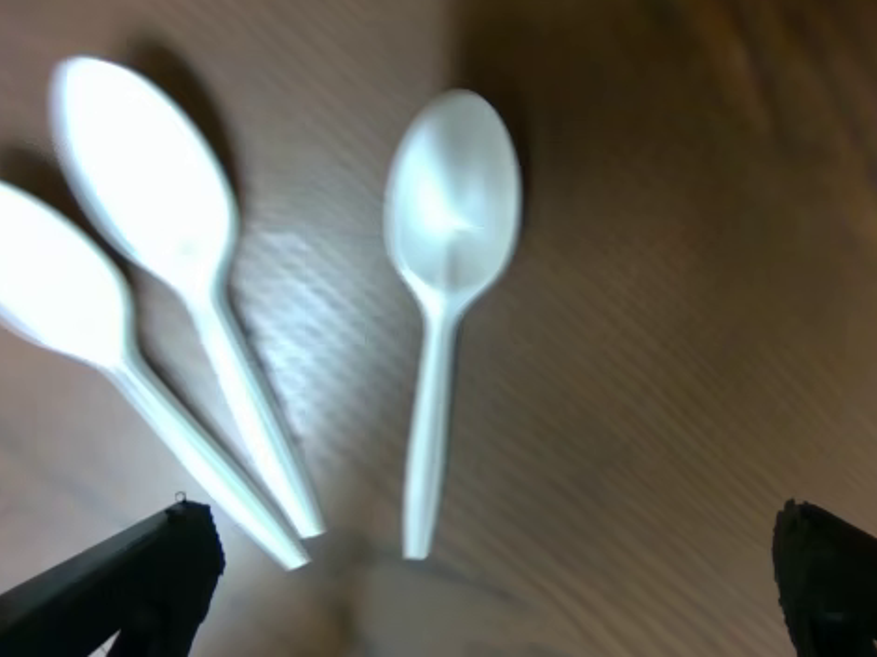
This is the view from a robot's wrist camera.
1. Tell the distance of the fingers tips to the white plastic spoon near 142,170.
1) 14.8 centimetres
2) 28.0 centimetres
1)
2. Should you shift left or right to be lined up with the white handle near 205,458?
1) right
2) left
2)
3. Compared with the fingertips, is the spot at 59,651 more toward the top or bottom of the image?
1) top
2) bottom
2)
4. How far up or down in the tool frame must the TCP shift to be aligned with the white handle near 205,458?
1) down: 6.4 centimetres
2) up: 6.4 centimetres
1)
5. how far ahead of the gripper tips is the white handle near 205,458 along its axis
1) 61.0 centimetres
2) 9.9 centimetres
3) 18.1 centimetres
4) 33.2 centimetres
2)
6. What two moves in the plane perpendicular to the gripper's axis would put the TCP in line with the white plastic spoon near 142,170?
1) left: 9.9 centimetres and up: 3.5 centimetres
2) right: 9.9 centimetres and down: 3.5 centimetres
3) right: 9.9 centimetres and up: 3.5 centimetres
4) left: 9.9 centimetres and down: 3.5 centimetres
1)
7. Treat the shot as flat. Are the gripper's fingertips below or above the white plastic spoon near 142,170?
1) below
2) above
1)
